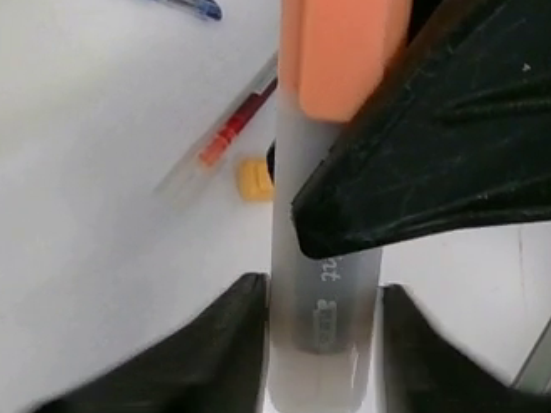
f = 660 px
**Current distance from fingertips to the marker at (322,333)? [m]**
0.010 meters

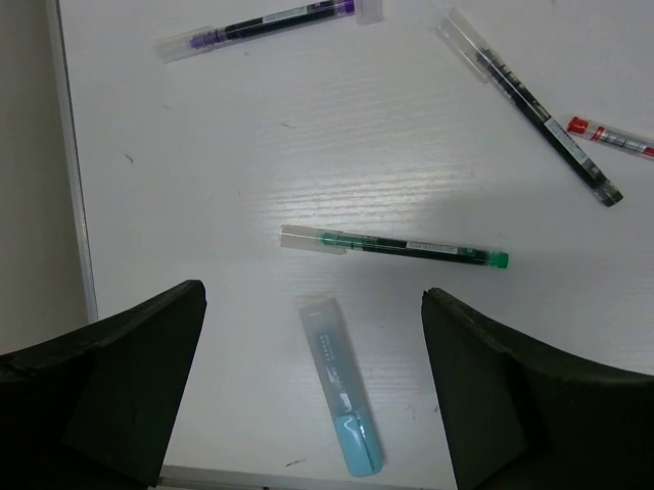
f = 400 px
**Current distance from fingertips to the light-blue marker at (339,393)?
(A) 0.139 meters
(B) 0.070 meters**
(A) 0.139 meters

